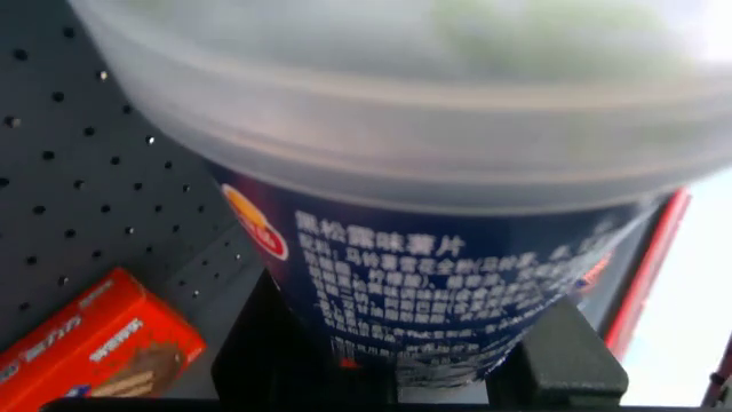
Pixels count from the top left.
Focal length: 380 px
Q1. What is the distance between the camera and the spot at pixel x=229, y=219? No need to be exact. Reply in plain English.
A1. The spot at pixel x=229, y=219 sits 52 centimeters from the camera.

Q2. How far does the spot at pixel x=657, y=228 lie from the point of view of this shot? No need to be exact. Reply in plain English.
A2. From where the picture was taken, the spot at pixel x=657, y=228 is about 38 centimeters away.

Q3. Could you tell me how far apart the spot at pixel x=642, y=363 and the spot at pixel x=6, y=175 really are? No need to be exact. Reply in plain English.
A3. The spot at pixel x=642, y=363 and the spot at pixel x=6, y=175 sit about 58 centimeters from each other.

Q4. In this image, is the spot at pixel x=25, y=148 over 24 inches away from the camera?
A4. nope

